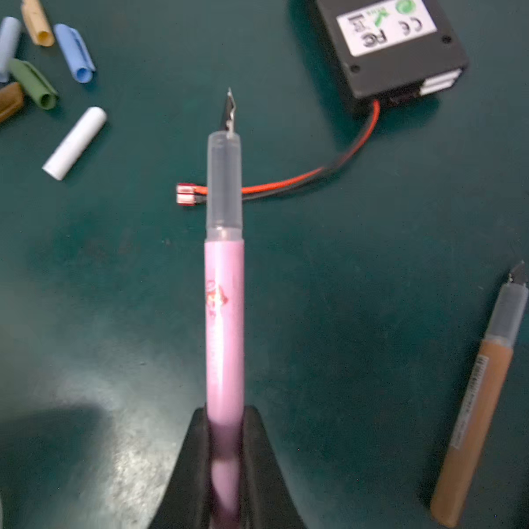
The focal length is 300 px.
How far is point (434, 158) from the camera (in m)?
0.182
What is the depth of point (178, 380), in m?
0.171
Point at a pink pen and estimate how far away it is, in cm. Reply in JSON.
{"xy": [224, 221], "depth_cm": 8.5}
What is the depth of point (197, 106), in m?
0.220
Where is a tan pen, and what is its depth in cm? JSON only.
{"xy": [489, 371], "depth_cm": 14.1}
